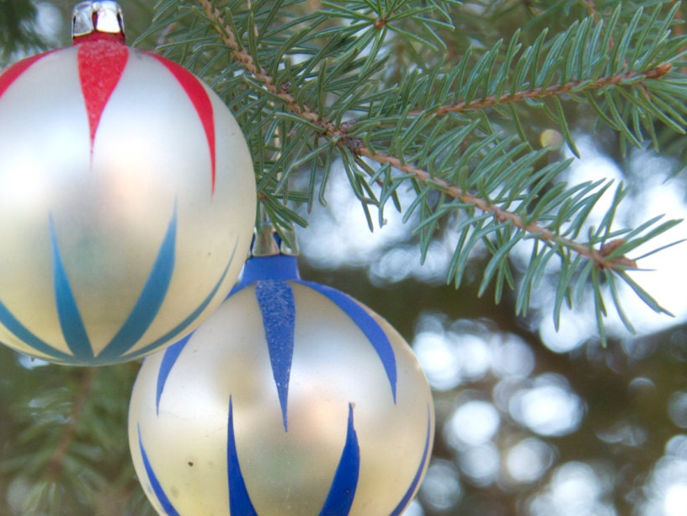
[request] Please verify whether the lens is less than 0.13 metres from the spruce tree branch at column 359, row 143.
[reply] no
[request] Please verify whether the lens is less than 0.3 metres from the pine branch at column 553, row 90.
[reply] yes
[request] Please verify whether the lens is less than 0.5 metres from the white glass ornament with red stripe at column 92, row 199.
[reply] yes
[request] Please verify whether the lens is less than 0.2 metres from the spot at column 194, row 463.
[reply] no
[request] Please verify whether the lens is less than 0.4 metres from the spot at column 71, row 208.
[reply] yes
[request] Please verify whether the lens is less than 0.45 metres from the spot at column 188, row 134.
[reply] yes
